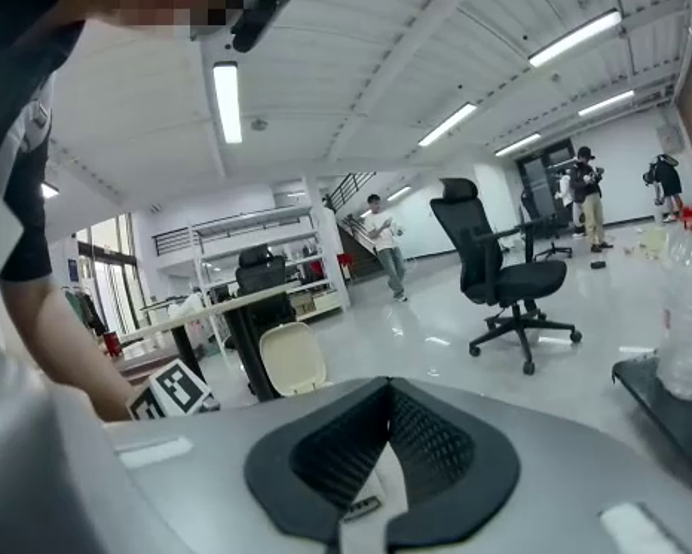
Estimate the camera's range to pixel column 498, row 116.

About 10.3 feet

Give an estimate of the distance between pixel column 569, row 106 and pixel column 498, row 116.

About 5.4 feet

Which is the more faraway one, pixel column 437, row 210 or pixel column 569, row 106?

Pixel column 569, row 106

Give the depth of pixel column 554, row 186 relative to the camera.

About 12.2 feet

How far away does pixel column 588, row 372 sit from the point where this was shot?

About 2.0 feet

